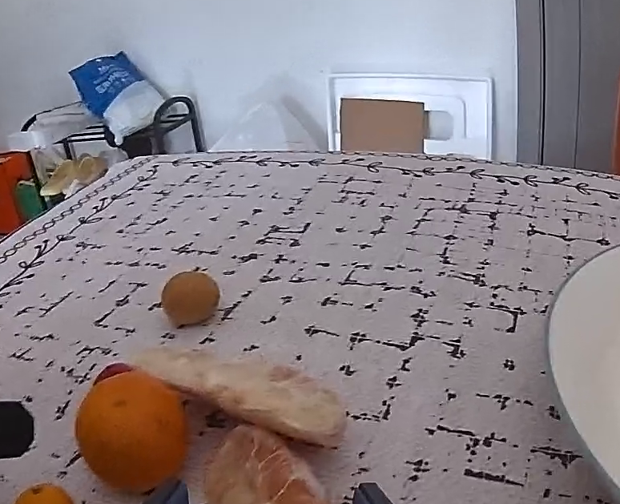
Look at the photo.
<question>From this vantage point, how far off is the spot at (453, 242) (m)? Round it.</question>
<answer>0.33 m, roughly.</answer>
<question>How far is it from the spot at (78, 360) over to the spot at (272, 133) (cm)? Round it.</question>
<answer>They're about 143 cm apart.</answer>
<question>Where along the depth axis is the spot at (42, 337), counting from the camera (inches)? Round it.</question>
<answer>Looks like 11 in.</answer>
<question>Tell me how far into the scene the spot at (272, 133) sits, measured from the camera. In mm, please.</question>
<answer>About 1648 mm from the camera.</answer>
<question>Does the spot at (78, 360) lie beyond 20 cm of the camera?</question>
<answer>yes</answer>
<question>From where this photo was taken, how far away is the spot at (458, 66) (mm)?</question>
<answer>The camera is 1561 mm from the spot at (458, 66).</answer>
